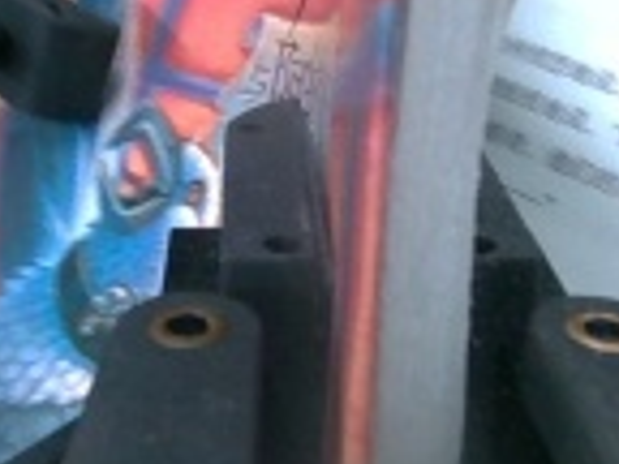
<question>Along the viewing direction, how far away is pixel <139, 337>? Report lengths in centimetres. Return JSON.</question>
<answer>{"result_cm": 7.0}</answer>
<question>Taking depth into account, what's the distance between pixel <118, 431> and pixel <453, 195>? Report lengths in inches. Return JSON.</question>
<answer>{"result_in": 1.1}</answer>
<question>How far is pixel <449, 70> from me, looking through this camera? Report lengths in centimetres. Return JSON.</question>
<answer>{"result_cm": 6.5}</answer>
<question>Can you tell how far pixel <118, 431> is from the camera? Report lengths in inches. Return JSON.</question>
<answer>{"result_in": 2.4}</answer>
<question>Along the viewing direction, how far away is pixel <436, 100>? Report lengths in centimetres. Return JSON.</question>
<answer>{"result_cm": 6.6}</answer>
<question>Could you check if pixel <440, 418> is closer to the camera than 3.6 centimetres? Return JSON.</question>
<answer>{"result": false}</answer>
